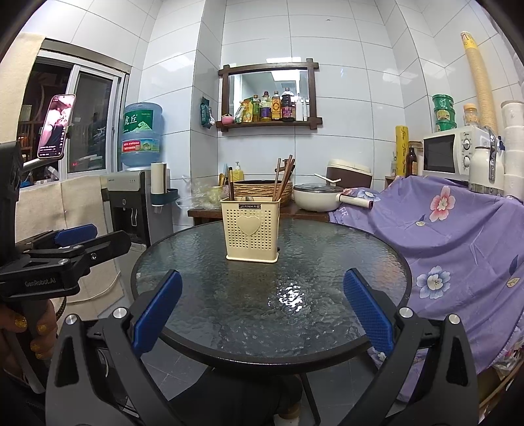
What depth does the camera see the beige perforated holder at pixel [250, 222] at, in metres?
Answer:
Depth: 0.479 metres.
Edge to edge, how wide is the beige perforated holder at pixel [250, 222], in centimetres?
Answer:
I'd say 13.4 centimetres.
